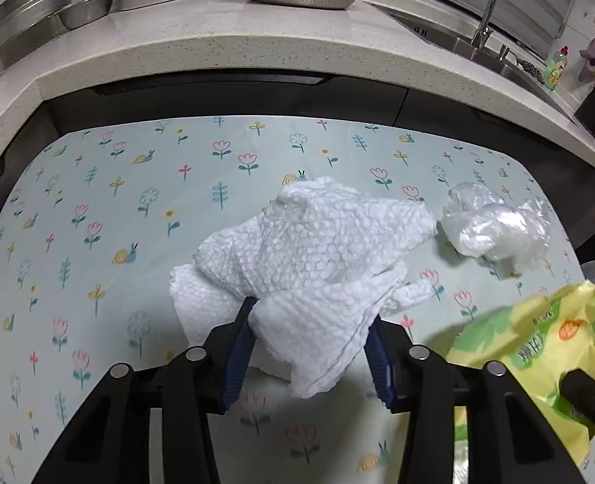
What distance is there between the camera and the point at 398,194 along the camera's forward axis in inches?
8.14

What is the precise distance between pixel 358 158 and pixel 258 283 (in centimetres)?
16.2

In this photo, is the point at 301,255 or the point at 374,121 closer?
the point at 301,255

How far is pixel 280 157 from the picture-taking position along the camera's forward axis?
0.706 feet

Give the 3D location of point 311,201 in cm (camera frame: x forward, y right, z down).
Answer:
(10.9, 0.6, -1.7)

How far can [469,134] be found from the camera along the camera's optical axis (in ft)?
1.089

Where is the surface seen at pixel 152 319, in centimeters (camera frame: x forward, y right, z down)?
(13.8, -8.5, 4.6)

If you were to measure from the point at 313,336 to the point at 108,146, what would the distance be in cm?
26.3

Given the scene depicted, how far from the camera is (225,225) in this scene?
176 millimetres

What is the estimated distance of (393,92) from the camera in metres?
0.284

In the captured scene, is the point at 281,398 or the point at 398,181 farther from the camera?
the point at 398,181

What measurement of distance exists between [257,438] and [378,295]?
0.318 ft

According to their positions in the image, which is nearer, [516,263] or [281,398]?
[281,398]

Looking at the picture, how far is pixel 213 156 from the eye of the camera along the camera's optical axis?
21.0 cm

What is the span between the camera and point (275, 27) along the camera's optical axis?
0.761 ft

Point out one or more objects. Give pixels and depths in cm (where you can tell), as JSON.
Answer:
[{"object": "crumpled white embossed paper towel", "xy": [314, 254], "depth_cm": 10.3}, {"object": "crumpled clear plastic film wad", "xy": [494, 227]}]

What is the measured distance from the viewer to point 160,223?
6.78 inches

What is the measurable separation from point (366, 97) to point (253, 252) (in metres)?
0.272
